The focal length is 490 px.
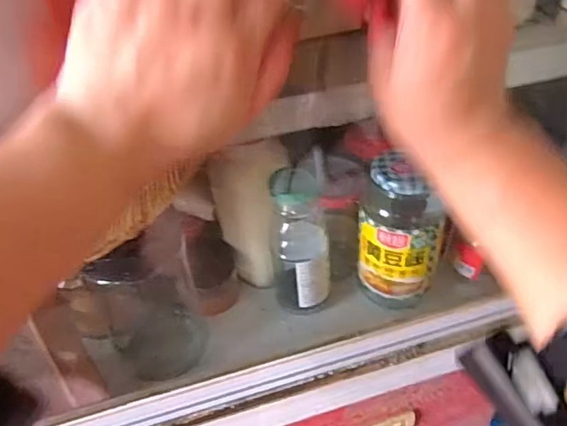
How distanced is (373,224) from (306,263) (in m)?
0.078

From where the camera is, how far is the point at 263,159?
500 millimetres

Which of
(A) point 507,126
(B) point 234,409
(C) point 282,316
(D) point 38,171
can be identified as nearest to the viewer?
(D) point 38,171

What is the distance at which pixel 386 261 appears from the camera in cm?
49.3

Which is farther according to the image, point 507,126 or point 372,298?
point 372,298

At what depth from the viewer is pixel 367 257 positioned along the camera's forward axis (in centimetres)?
51.4

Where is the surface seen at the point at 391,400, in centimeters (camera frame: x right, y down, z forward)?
(13.1, 22.6, 59.7)

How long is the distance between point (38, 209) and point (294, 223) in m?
0.300

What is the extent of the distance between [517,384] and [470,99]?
5.94 inches

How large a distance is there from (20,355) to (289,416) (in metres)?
0.259

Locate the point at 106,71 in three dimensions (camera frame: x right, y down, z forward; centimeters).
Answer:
(-7.9, -6.3, 22.0)

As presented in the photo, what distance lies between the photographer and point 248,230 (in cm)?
53.3

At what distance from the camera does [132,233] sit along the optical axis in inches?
14.65

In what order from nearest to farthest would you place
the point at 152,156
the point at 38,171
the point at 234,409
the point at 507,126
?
the point at 38,171 → the point at 152,156 → the point at 507,126 → the point at 234,409

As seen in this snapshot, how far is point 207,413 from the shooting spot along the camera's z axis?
46.0 centimetres

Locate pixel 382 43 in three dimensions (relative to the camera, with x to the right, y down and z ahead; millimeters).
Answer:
(51, -88, 255)

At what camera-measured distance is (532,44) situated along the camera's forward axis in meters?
0.453

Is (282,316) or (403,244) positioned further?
(282,316)

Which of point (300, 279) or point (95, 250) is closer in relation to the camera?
point (95, 250)

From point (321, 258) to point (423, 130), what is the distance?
0.857 ft

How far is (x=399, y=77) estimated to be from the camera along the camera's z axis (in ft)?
0.839

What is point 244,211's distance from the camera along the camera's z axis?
521 millimetres

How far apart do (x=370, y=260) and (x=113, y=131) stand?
34.5 cm
